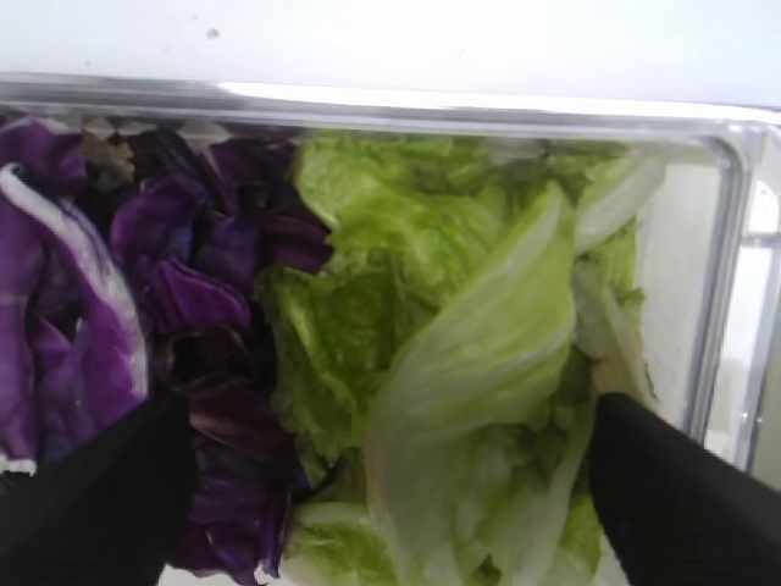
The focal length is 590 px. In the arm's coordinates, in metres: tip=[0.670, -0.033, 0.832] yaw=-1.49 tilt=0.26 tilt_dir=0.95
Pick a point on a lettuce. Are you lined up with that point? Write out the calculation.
Lettuce: pixel (464, 368)
Spot straight below the gripper: (392, 439)
Offset right in the picture ≈ 0.013 m
Offset up in the picture ≈ 0.018 m
Picture right, in the arm's axes = (cos(yaw), sin(yaw)) = (cos(-1.49), sin(-1.49)) = (0.081, -0.997)
Picture up, in the arm's axes = (-sin(yaw), cos(yaw)) = (0.997, 0.081)
Move = offset right × picture right + offset up × picture up = 0.013 × (0.081, -0.997) + 0.018 × (0.997, 0.081) = (0.019, -0.012) m
Target = tip + move = (0.670, -0.033) + (0.019, -0.012) = (0.689, -0.045) m
Distance to move = √(0.019² + (-0.012)²) = 0.022 m
Lined up (within 0.02 m)? 0.022 ≥ 0.02, so no
